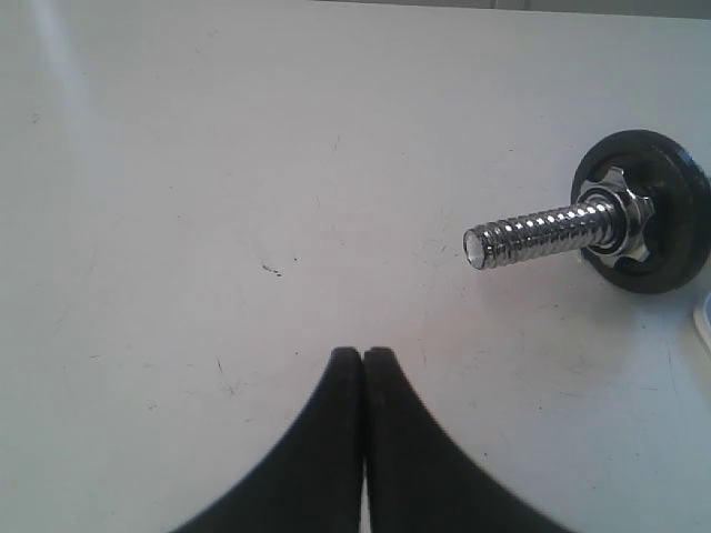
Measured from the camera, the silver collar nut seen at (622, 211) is 28.9 centimeters away.
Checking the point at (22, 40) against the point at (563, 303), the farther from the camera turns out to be the point at (22, 40).
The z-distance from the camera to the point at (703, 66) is 57.6 centimeters.
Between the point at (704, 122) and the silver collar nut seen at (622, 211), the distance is 27.2 centimeters.
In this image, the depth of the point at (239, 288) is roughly 31.3 centimeters.
